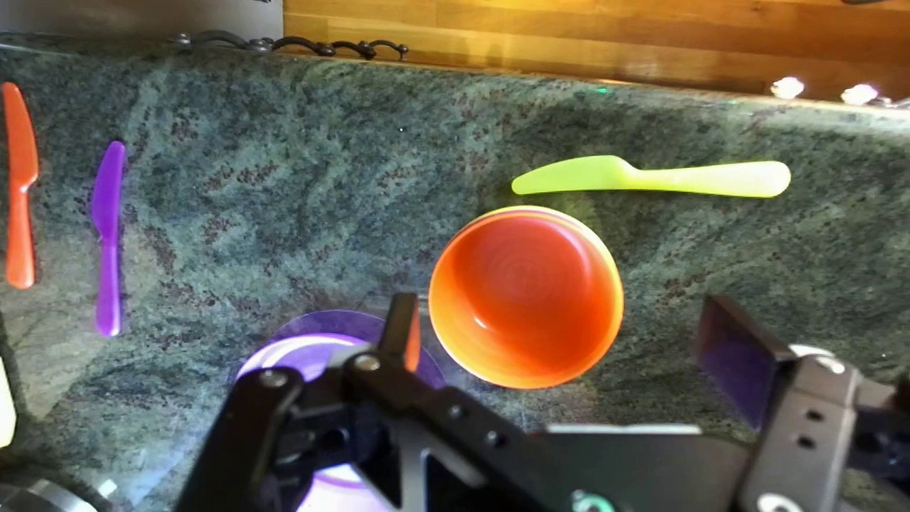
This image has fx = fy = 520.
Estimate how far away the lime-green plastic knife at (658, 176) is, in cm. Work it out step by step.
Actual span: about 16.7 cm
Opposite edges: (523, 174), (790, 178)
Apparent span = sqrt((790 - 523)^2 + (178 - 174)^2) = 267 px
Depth = focal length * actual span / apparent span = 520 * 16.7 / 267 = 32.5 cm
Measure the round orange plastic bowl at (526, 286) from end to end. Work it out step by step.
Actual span: about 12.4 cm
Opposite edges: (430, 314), (620, 280)
Apparent span = sqrt((620 - 430)^2 + (314 - 280)^2) = 193 px
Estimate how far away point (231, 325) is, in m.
0.44
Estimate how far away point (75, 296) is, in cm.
45.1
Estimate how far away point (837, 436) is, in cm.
8.6
